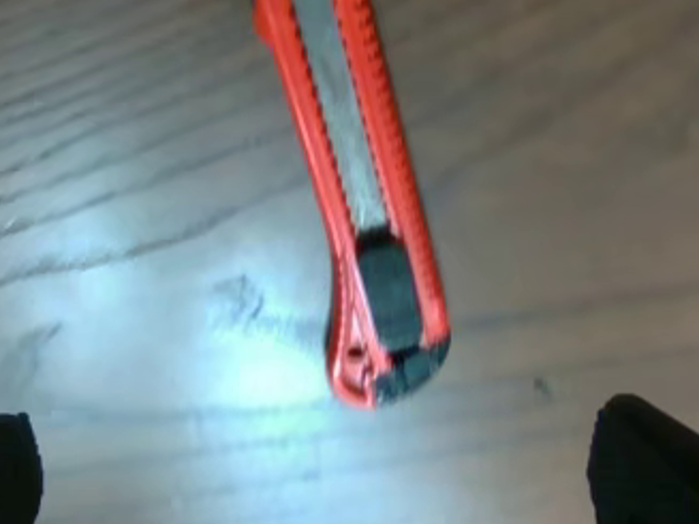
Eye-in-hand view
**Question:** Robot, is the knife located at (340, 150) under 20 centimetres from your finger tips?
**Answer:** yes

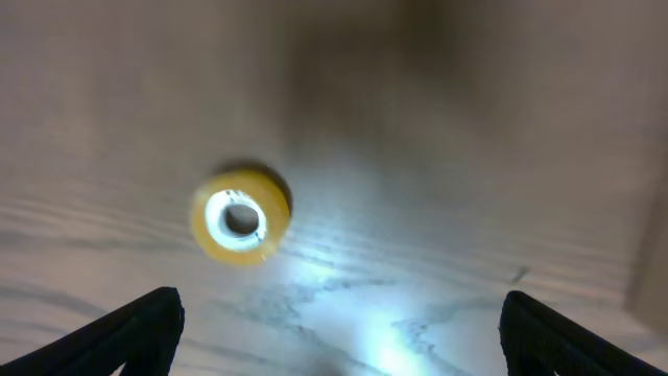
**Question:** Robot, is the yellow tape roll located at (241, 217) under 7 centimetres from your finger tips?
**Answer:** no

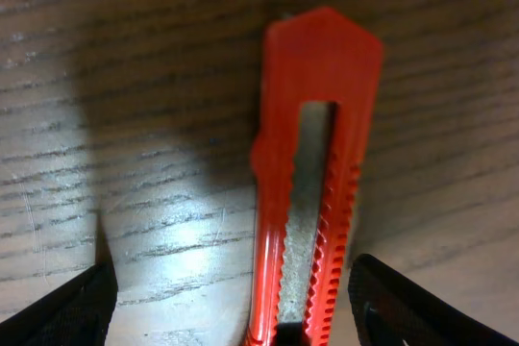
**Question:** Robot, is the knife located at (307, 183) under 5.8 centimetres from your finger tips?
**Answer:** yes

